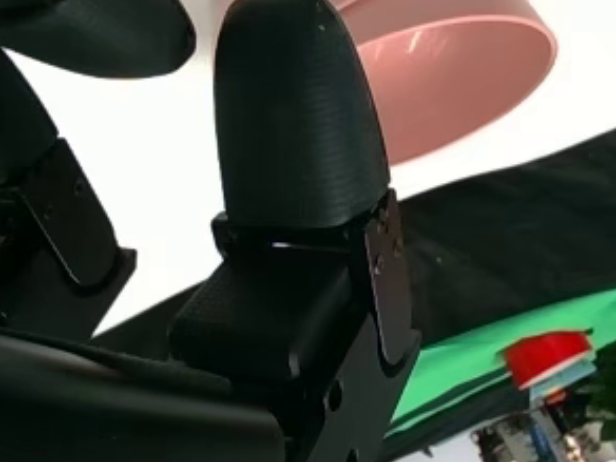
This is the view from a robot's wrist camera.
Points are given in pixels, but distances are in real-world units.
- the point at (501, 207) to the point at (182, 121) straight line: 23.6 inches.
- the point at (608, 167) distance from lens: 37.6 inches.
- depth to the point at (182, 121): 15.2 inches.
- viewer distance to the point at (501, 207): 36.2 inches.
